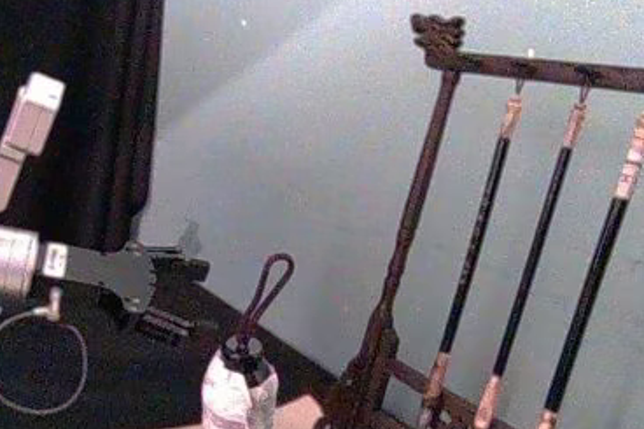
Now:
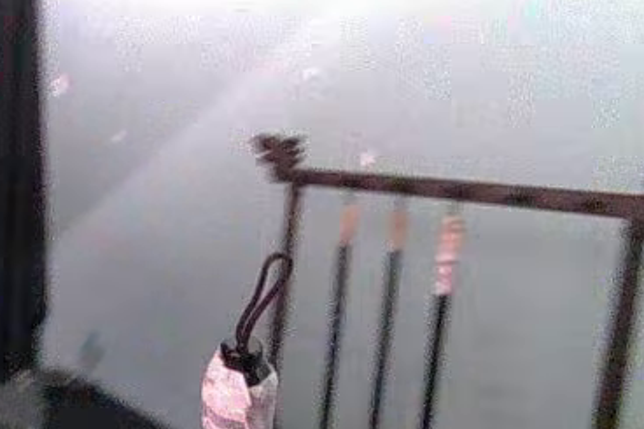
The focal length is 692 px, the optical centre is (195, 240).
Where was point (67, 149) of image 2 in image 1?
[185, 35]
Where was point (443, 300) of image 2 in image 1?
[623, 204]
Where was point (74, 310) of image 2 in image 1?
[176, 201]
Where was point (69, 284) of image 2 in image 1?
[173, 174]
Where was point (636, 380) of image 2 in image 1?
out of view
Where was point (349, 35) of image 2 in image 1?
out of view
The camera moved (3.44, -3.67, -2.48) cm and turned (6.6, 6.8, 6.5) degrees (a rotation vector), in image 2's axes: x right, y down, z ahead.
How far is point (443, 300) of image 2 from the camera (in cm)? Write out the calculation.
Match in image 1: (623, 204)
Lens distortion: small
Corrected for the turn = (623, 204) rotated by (-6.6, -6.8, -6.5) degrees = (514, 243)
Disparity in x = 514 − 443 = 71 px
Pixels from centre = 514 − 195 = 319 px
Depth = (focal length × move right − pixels from centre × move ahead) ÷ disparity = (692 × 3.44 − 319 × (-2.48)) ÷ 71 = (2380.48 − (-791.12)) ÷ 71 = 3171.6 ÷ 71 = 44.7 cm
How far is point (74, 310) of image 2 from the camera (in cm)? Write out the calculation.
Match in image 1: (176, 201)
Lens distortion: small
Corrected for the turn = (176, 201) rotated by (-6.6, -6.8, -6.5) degrees = (93, 288)
Disparity in y = 288 − 310 = -22 px
Pixels from centre = 288 − 240 = 48 px
Depth = (focal length × move down − pixels from centre × move ahead) ÷ disparity = (692 × (-3.67) − 48 × (-2.48)) ÷ (-22) = (-2539.64 − (-119.04)) ÷ (-22) = -2420.6 ÷ (-22) = 110.0 cm
